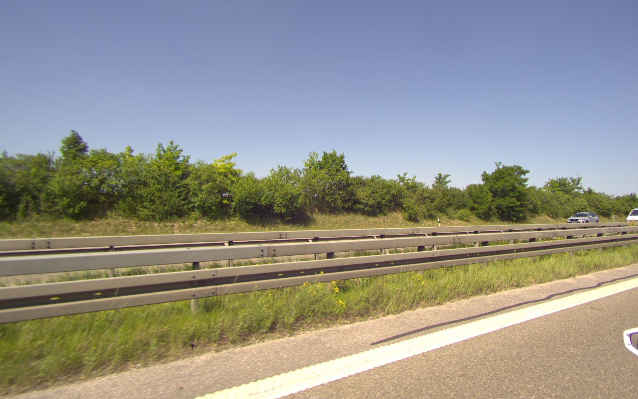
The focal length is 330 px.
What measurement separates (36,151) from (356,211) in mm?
30570

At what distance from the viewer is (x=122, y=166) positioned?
27.4 meters

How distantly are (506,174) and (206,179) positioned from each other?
4496cm

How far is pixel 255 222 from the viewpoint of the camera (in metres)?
31.6

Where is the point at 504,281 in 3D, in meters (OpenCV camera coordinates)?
(3.43, 1.46, 6.04)

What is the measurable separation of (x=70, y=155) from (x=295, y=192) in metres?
19.1

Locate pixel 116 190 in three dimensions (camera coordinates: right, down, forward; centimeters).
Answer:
(-1678, -73, 2739)

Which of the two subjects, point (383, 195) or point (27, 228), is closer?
point (27, 228)

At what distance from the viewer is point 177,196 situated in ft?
94.1

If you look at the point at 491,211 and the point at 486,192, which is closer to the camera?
the point at 486,192

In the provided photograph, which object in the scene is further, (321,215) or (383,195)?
(383,195)

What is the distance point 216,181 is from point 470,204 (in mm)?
40566

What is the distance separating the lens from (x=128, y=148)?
30.2 m

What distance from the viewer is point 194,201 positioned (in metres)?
29.7

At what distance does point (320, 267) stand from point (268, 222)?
28.2m

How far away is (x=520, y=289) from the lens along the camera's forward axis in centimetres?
580

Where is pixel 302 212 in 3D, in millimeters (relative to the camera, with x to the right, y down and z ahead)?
(-1819, 1381, 35930)

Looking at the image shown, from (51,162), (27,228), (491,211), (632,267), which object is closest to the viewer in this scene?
(27,228)

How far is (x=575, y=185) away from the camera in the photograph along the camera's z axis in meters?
75.7

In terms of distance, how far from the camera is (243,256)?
4.29 meters

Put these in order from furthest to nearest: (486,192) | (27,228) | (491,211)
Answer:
(491,211), (486,192), (27,228)

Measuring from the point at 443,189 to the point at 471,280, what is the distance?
46004mm

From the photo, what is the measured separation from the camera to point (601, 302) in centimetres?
502
